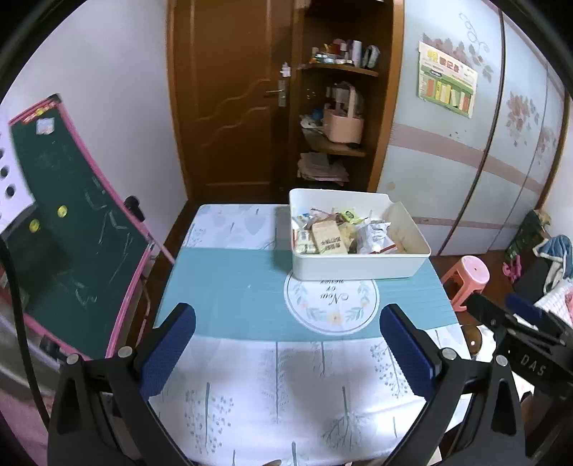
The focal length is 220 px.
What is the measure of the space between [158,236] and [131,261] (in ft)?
2.61

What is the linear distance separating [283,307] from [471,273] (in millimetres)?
1207

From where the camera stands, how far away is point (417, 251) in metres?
0.47

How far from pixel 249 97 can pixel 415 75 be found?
41.88 inches

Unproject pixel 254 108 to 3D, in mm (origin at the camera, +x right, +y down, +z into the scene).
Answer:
(-211, -933, 1316)

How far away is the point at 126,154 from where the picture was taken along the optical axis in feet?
2.84

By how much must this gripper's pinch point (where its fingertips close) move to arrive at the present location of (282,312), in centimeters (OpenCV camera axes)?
(-0.5, 9.9, 28.1)

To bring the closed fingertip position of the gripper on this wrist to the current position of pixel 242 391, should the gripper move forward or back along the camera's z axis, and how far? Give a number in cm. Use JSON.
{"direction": "forward", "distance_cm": 16.5}

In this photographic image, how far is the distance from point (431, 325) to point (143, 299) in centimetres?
133.7

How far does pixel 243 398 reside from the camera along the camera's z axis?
0.29 meters

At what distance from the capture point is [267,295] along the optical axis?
0.44 meters

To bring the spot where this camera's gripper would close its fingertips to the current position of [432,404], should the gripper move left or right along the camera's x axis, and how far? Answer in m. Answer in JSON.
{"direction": "right", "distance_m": 0.045}

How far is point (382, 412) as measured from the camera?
10.25 inches

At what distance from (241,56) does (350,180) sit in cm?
110.6

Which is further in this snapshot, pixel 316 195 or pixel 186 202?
pixel 186 202

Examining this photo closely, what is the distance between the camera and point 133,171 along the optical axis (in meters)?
0.95

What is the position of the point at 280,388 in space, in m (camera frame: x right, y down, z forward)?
(-0.006, 0.237, 0.304)

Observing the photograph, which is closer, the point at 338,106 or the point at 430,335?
the point at 430,335

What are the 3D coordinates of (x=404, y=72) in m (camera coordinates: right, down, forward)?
(0.520, -0.741, 0.634)

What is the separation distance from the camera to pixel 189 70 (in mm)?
1067

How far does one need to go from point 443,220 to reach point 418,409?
1354mm

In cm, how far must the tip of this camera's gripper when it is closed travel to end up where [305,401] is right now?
27.1

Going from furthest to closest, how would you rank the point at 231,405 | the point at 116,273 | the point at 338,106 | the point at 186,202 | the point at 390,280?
the point at 186,202 → the point at 338,106 → the point at 116,273 → the point at 390,280 → the point at 231,405

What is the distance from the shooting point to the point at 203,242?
21.50 inches

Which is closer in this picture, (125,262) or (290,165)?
(125,262)

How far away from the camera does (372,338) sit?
1.203ft

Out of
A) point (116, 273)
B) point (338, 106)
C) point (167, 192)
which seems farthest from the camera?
point (167, 192)
